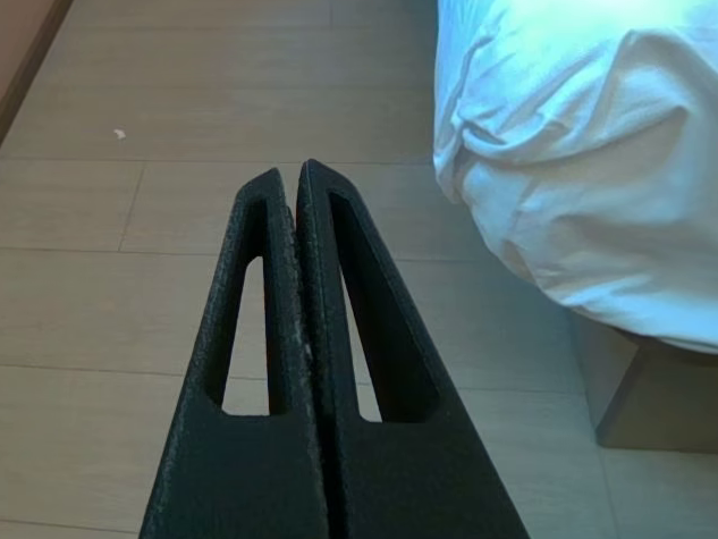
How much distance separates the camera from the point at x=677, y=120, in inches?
18.8 inches.

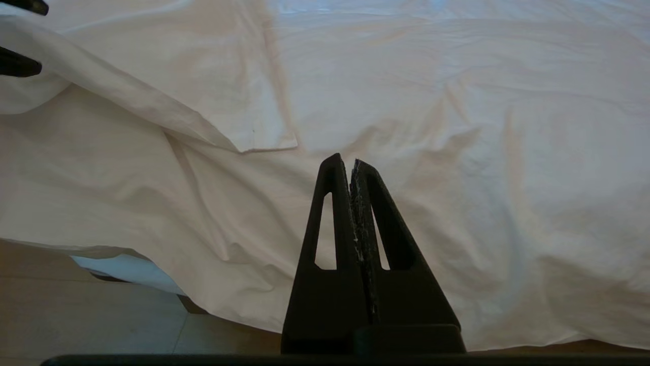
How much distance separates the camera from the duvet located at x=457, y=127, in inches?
14.4 inches.

